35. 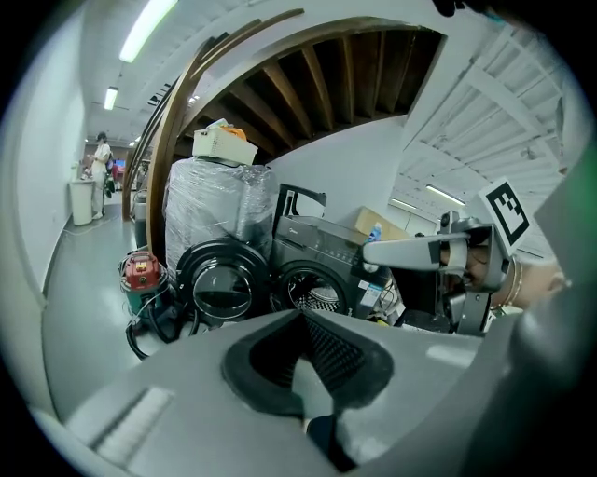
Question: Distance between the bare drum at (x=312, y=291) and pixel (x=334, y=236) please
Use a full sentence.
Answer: Going straight from the bare drum at (x=312, y=291) to pixel (x=334, y=236) covers 72.7 centimeters.

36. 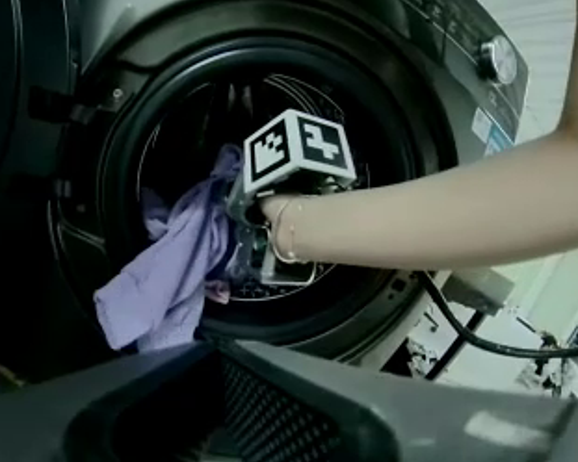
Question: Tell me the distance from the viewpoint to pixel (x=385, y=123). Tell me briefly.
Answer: The distance between the lens and pixel (x=385, y=123) is 31.3 centimeters.

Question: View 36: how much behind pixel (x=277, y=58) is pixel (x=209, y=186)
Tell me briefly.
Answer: The range offset of pixel (x=209, y=186) beyond pixel (x=277, y=58) is 6.1 centimeters.

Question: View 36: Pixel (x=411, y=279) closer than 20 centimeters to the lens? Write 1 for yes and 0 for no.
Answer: 0

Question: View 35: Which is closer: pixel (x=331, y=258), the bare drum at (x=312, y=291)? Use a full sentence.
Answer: In the comparison between pixel (x=331, y=258) and the bare drum at (x=312, y=291), the closer to the camera is pixel (x=331, y=258).

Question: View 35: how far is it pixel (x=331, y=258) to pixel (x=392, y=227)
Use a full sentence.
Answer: Pixel (x=392, y=227) lies at a distance from pixel (x=331, y=258) of about 88.6 centimeters.

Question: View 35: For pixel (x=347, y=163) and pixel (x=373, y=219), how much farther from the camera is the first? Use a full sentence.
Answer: Along the optical axis, pixel (x=347, y=163) is offset behind pixel (x=373, y=219) by 46.1 centimeters.

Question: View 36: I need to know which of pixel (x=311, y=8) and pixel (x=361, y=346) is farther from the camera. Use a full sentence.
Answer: Of pixel (x=311, y=8) and pixel (x=361, y=346), the one sitting further away is pixel (x=361, y=346).

